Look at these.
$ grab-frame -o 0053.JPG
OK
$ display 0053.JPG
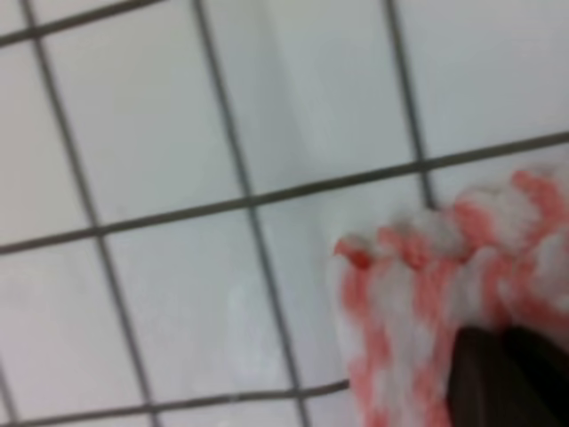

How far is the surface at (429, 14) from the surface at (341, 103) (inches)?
0.9
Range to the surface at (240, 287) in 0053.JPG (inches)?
5.2
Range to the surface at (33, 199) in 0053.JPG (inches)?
5.3
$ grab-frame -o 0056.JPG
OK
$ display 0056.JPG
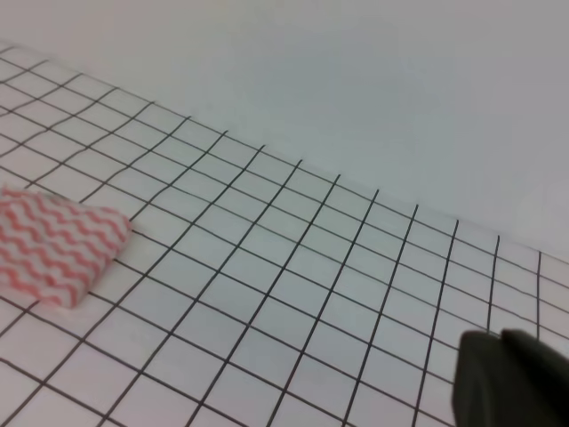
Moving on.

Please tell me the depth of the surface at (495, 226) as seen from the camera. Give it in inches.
23.4
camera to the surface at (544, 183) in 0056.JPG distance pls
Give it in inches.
21.6
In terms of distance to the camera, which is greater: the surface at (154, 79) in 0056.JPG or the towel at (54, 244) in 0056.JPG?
surface at (154, 79) in 0056.JPG
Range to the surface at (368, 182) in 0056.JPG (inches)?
24.0
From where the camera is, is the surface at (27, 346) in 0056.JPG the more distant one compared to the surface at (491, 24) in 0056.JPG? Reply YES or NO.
NO
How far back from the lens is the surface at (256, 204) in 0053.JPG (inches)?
5.0
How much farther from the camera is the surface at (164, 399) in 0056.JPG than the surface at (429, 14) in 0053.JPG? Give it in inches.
9.8
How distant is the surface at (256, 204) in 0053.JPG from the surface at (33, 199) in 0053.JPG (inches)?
2.2
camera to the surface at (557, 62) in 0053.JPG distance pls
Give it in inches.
4.3
